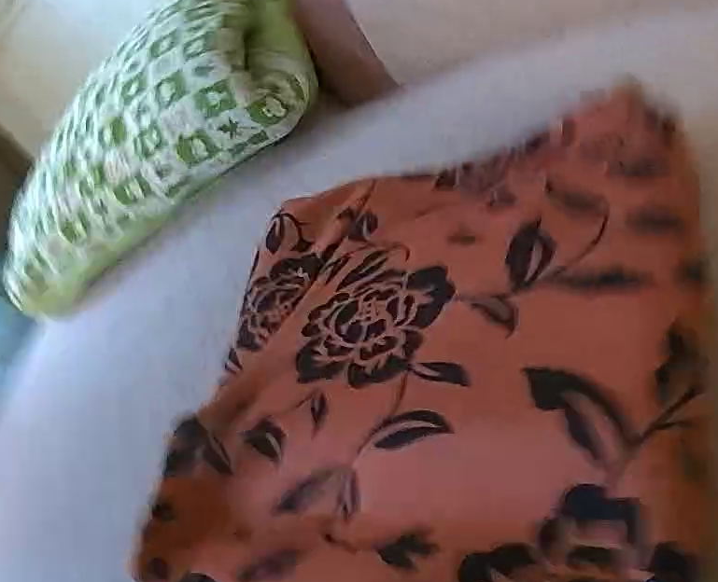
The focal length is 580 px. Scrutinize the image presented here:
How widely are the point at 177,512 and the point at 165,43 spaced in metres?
0.53

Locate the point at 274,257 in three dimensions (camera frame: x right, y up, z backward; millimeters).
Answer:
(-52, 21, -355)

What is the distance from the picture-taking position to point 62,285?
0.74 m

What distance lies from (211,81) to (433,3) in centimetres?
24.3

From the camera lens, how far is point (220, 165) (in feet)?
2.13

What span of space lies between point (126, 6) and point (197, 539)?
1127mm

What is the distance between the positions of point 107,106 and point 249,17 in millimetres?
196

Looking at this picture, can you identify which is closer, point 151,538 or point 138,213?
point 151,538

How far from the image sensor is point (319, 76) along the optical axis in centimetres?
69.0

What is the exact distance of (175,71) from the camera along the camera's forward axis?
57.8 cm

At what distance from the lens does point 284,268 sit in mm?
346

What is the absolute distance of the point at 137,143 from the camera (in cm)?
62.1

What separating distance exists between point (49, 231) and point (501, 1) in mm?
608

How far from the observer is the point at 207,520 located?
0.24 m

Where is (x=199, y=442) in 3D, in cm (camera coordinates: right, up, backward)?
(-8.0, -7.2, -27.2)

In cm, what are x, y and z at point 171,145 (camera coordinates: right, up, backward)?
(-21.2, 17.1, -61.9)

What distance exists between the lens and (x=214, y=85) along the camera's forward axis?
577mm

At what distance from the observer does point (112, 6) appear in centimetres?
101.3

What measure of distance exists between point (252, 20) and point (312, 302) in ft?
1.62
